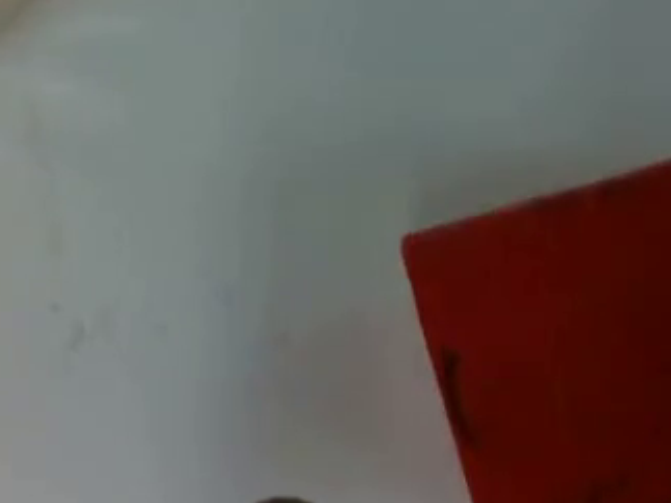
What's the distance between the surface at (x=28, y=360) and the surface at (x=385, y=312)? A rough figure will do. 3 inches
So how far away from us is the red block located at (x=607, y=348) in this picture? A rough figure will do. 7 inches
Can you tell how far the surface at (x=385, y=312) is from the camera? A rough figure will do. 9 inches
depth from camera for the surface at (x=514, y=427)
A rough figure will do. 7 inches
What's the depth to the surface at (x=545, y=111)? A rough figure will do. 10 inches
